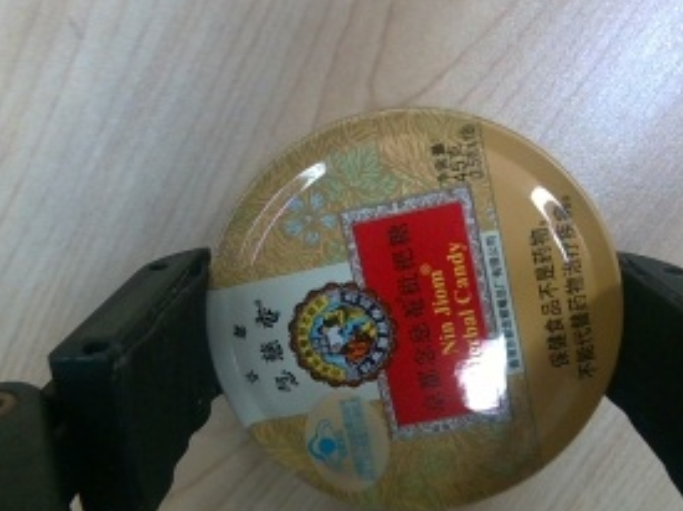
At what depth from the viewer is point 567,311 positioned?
8.1 cm

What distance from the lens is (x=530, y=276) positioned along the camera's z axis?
0.081 metres

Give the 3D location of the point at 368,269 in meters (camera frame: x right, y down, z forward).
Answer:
(0.004, 0.002, 0.083)

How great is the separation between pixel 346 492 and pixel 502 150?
0.196ft

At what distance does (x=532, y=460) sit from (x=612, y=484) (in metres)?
0.049

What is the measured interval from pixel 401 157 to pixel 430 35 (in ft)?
0.127

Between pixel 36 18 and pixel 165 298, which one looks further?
pixel 36 18

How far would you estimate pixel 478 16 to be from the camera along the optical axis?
0.104 meters

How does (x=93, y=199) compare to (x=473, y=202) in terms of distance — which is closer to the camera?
(x=473, y=202)

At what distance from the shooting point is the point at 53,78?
11.2 centimetres

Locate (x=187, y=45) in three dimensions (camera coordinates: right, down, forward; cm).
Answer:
(-3.1, -4.2, 10.9)

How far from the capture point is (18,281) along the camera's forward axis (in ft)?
0.391

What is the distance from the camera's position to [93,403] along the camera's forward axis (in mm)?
65

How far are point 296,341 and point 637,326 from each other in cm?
5.4

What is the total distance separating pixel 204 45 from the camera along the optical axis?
0.109 metres

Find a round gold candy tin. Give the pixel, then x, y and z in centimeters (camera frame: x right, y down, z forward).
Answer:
(416,306), at (1.1, 0.8, 8.3)

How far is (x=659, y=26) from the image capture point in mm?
102
